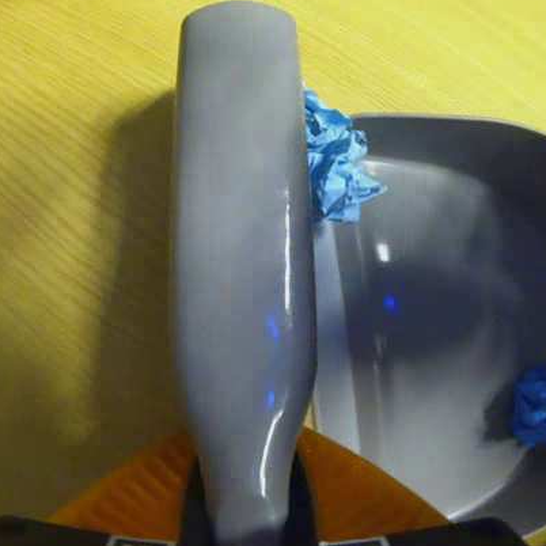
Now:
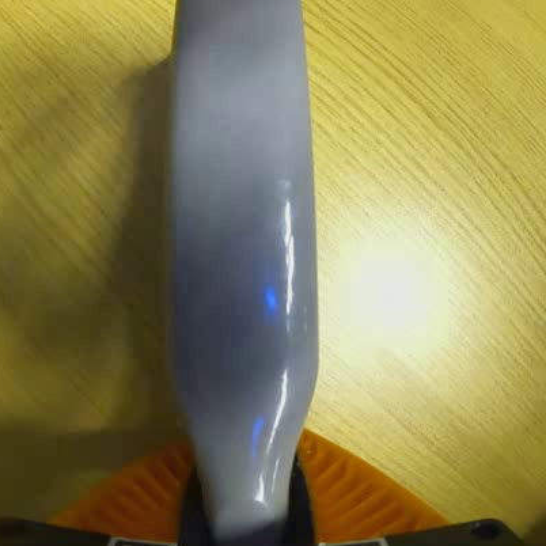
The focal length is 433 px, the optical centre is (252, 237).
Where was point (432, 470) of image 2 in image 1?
hidden
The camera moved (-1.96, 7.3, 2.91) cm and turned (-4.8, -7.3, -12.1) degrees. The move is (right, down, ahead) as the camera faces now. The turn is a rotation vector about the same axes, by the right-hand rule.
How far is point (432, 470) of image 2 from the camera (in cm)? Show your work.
In image 1: hidden, so can't triangulate
Depth: about 16.0 cm
